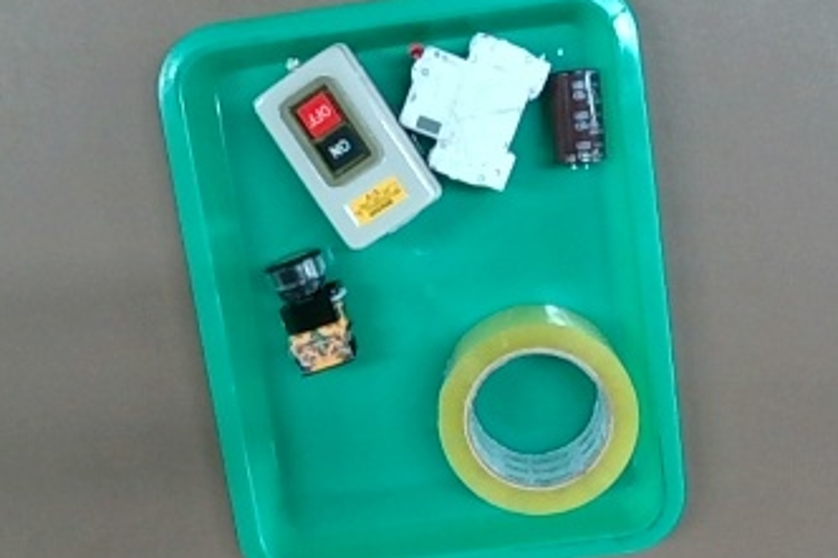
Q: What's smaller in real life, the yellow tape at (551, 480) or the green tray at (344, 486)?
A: the yellow tape
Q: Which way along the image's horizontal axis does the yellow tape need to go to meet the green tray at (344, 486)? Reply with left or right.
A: left
